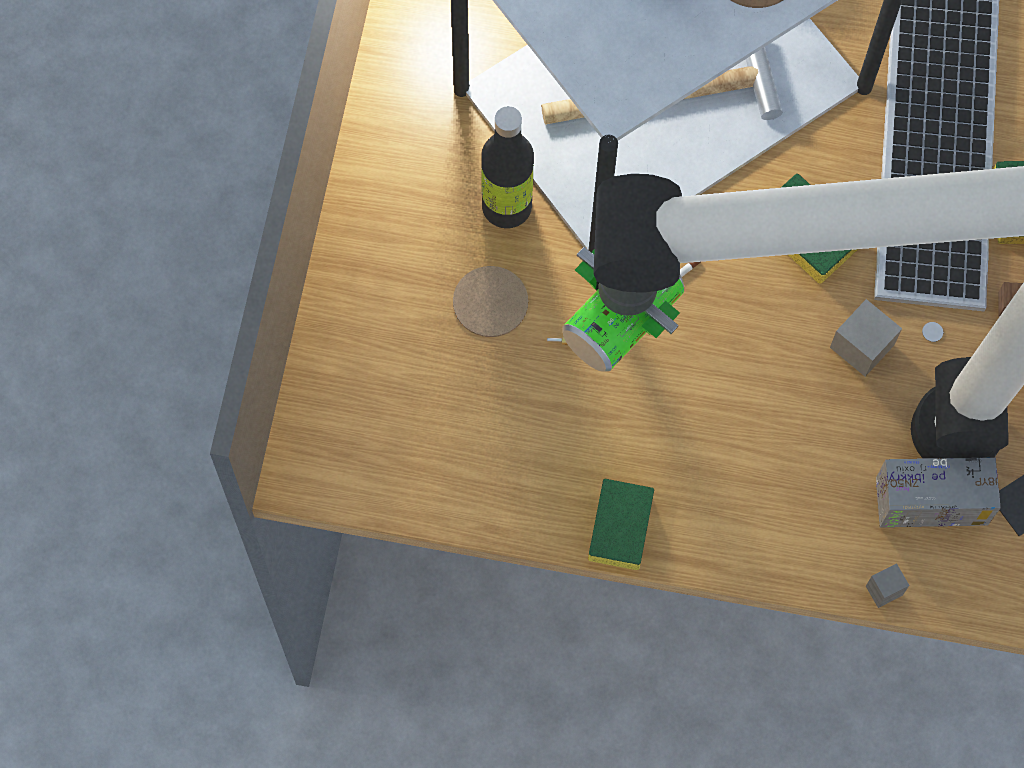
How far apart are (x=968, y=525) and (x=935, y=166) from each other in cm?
44.3

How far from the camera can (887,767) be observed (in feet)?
11.119

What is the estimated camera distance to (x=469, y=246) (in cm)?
270.3

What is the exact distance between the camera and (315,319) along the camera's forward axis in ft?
8.760

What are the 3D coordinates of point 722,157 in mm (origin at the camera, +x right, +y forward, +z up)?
(253, 2735, 272)

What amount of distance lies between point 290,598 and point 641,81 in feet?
3.191

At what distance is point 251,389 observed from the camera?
244.4 centimetres

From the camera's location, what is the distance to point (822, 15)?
2813 mm

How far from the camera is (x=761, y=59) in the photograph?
108.31 inches

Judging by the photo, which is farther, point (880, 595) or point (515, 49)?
point (515, 49)

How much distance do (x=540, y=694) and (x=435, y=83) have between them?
3.485ft

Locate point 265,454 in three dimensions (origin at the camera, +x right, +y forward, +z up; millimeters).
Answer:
(-283, 2613, -81)

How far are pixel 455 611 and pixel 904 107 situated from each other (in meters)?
1.133

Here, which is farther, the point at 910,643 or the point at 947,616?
the point at 910,643

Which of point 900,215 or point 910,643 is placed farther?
point 910,643

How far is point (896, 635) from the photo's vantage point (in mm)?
3458

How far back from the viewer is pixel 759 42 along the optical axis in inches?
95.95
